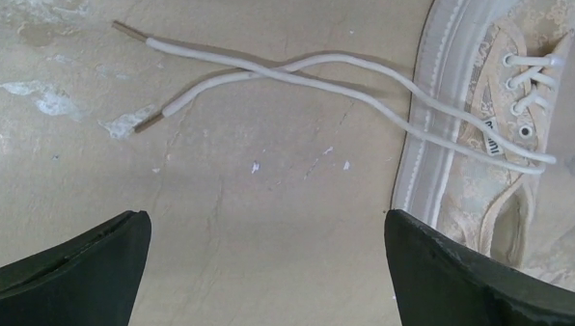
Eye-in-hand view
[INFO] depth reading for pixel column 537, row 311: 6.3 cm
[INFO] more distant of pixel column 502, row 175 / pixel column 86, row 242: pixel column 502, row 175
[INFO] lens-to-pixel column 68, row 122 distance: 22.3 cm
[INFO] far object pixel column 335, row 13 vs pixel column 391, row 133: pixel column 391, row 133
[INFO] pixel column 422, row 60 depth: 28.3 cm
